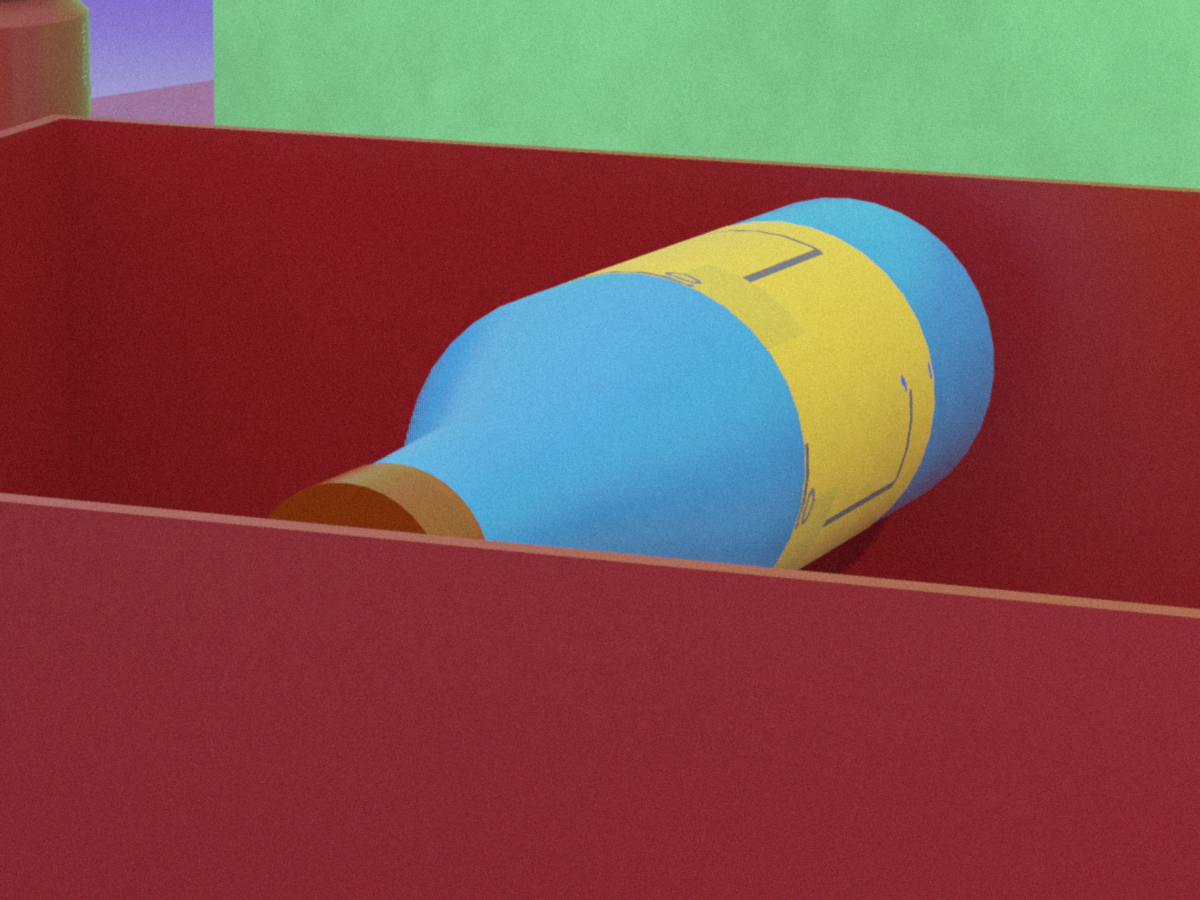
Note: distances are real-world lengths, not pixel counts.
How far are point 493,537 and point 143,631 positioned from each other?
0.225 ft

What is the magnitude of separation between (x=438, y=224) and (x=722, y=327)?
18.1 cm

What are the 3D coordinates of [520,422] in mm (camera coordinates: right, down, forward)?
(-12, -4, 658)

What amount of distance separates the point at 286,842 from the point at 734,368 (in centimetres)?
14.7

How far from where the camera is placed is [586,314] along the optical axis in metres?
0.69

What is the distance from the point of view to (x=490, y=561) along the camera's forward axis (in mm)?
556

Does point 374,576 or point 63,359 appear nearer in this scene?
point 374,576

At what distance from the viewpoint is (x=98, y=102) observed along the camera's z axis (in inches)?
263.58

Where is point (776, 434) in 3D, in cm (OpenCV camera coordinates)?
(2.8, -0.2, 69.7)

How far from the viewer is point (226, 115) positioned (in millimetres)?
1526

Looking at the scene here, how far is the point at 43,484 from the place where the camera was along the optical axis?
902mm

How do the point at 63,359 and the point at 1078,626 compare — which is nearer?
the point at 1078,626

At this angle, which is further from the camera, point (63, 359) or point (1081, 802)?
point (63, 359)

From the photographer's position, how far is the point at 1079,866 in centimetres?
53.8

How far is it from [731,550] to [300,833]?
0.433 ft

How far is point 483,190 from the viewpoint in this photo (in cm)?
86.8

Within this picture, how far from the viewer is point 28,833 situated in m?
0.59

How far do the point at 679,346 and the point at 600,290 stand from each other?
0.02m

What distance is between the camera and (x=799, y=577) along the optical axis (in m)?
0.54

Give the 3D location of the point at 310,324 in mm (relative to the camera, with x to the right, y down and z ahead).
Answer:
(-58, -25, 887)

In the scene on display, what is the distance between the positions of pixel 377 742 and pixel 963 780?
78mm
